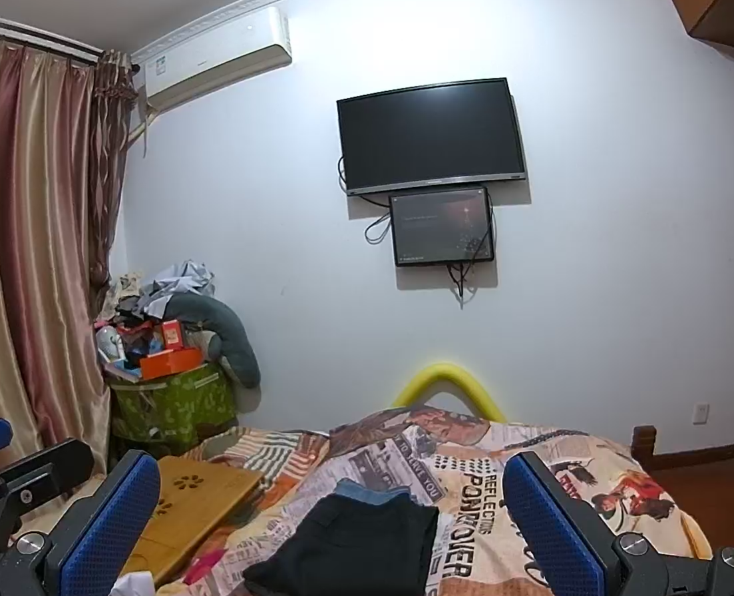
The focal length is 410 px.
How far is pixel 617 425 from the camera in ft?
4.99

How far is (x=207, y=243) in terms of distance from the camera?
1949mm

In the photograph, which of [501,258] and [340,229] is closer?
[501,258]

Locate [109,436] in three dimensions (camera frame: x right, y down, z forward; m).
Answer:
(-1.211, 0.636, 1.596)

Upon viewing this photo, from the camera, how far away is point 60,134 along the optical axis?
1565mm

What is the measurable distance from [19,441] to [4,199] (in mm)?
1074

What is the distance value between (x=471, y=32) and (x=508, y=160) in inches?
25.98

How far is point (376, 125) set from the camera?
64.08 inches

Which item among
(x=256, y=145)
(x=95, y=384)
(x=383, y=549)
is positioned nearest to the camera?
(x=383, y=549)

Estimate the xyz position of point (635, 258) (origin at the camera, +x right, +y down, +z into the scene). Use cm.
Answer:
(112.3, -19.3, 145.7)

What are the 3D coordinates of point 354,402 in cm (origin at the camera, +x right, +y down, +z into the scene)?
(-5.2, 46.7, 181.9)

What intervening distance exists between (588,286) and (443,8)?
1.40m

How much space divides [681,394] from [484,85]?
61.99 inches

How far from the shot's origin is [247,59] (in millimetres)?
1697

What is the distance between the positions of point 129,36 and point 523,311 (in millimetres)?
2551

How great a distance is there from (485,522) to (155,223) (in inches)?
83.27

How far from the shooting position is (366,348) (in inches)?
70.46

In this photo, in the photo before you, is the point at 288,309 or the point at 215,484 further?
the point at 288,309

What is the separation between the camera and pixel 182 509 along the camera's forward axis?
76.4 centimetres

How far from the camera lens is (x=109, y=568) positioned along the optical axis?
0.237 feet

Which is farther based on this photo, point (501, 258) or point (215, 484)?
point (501, 258)

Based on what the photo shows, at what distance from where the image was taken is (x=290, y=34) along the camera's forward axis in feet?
5.75

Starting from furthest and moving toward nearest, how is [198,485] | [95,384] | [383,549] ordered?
[95,384] > [198,485] > [383,549]
